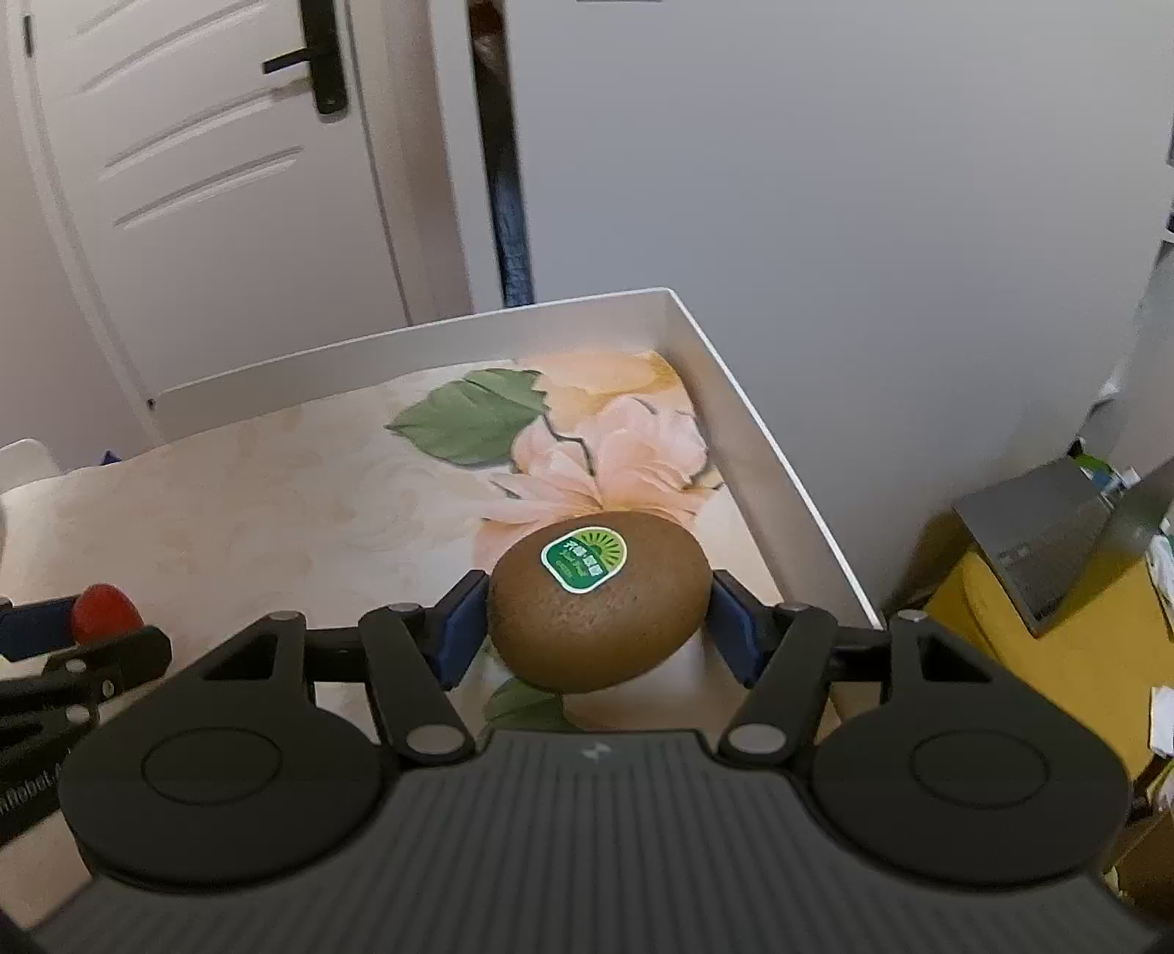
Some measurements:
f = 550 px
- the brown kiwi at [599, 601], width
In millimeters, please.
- 54 millimeters
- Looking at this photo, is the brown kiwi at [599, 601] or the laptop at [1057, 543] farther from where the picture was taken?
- The laptop
